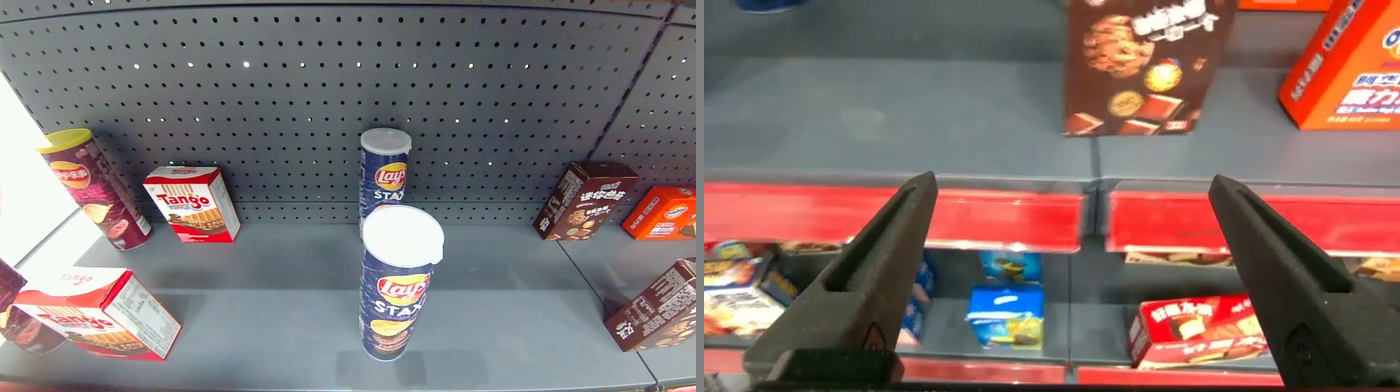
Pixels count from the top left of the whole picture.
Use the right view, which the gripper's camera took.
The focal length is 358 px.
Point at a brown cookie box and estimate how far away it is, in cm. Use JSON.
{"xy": [1150, 65], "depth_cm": 20.6}
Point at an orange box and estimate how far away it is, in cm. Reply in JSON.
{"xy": [1351, 65], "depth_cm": 21.0}
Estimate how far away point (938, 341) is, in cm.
55.4
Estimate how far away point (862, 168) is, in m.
0.236
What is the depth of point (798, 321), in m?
0.068
